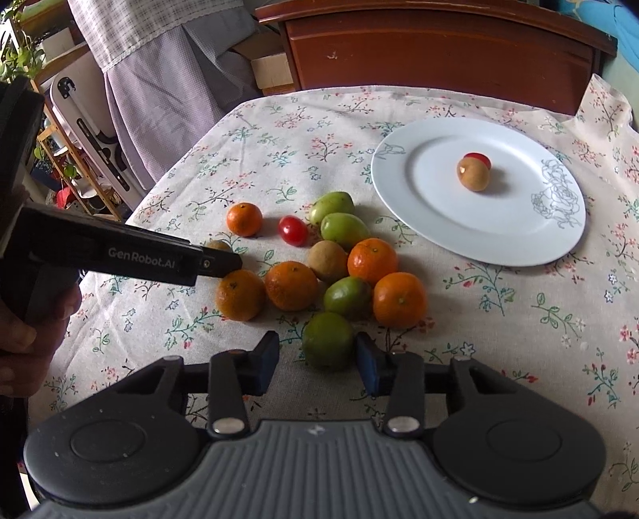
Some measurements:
Give the depth of the white plate at pixel x=423, y=224 relative to the camera.
201 millimeters.

Give the depth of the small tomato at pixel x=485, y=159 relative to the camera.
219 millimeters.

Give the depth of the spot at pixel x=334, y=409 relative to the camera.
148 millimeters.

Give the depth of the green fruit at pixel x=328, y=339 relative to the camera.
150 millimeters.

Give the depth of the spot at pixel x=305, y=211 relative to the camera.
248 millimeters.

